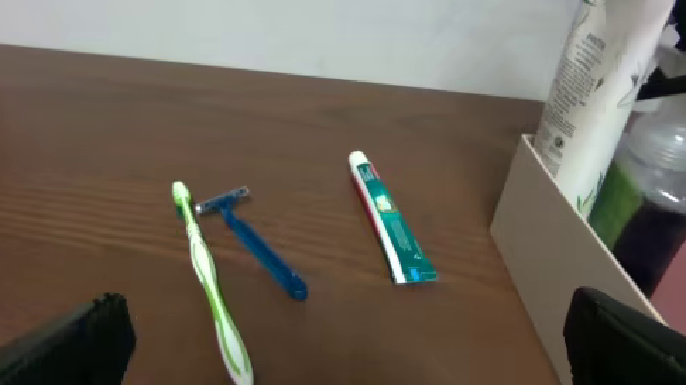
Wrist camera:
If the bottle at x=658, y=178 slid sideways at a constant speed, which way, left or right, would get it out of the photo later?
left
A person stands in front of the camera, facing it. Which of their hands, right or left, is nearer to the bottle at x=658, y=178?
left
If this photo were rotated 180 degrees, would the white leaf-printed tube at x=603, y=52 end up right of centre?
no
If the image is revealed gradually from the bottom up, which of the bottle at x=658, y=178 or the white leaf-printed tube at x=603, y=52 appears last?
the white leaf-printed tube
